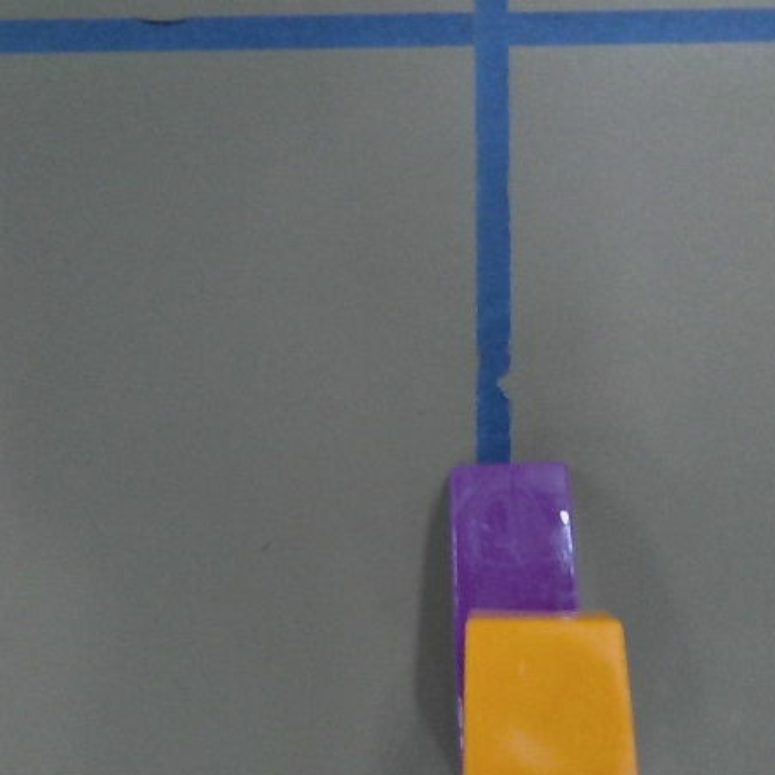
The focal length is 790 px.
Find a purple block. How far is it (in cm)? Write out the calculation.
Location: (509, 507)
Endpoints: (453, 594), (575, 590)
Size in the image = √((575 - 453)² + (594 - 590)²) = 122 px
Physical size ≈ 3.0 cm
Depth = focal length · physical size / size in the image = 790 · 3.0 / 122 = 19.4 cm
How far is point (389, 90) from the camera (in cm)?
23.0
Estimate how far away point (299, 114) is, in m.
0.230
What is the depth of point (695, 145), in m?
0.229
